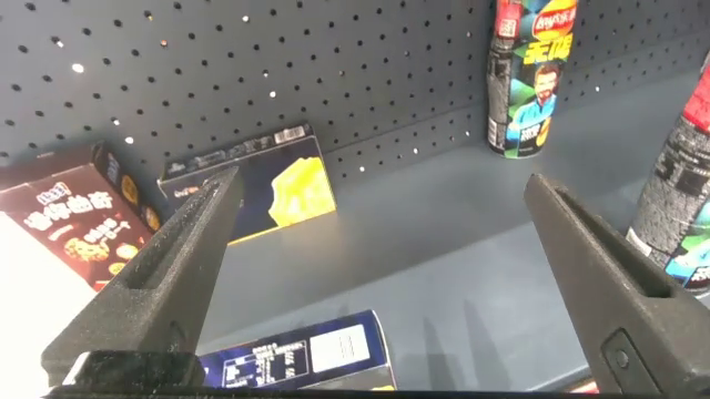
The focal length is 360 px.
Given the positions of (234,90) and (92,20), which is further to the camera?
(234,90)

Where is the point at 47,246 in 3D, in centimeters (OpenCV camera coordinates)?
(-29.6, 4.3, 35.4)

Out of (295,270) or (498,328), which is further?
(295,270)

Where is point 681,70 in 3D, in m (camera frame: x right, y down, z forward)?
(0.475, -0.191, 0.527)

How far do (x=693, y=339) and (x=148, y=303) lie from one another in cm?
9.6

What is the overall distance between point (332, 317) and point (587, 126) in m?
0.41

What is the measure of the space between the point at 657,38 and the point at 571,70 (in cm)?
13.6

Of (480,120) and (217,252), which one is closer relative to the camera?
(217,252)

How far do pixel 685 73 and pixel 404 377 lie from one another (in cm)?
60.1

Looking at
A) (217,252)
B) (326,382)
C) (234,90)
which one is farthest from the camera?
(234,90)

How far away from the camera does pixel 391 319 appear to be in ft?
1.06

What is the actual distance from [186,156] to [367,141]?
0.654 feet

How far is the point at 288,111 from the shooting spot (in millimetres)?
386

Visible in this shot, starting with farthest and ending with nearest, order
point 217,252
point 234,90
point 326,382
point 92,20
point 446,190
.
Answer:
point 446,190 → point 234,90 → point 92,20 → point 326,382 → point 217,252

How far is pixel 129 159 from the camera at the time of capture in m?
0.36

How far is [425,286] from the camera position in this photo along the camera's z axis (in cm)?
34.4

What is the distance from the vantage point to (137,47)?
0.31 m

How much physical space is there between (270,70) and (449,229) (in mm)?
242

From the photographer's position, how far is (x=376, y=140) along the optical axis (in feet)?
1.44

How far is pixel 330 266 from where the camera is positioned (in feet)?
1.24

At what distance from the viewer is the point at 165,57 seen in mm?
318

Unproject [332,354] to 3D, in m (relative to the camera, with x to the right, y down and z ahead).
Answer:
(-0.011, 0.081, 0.197)

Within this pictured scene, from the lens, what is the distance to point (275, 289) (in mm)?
367
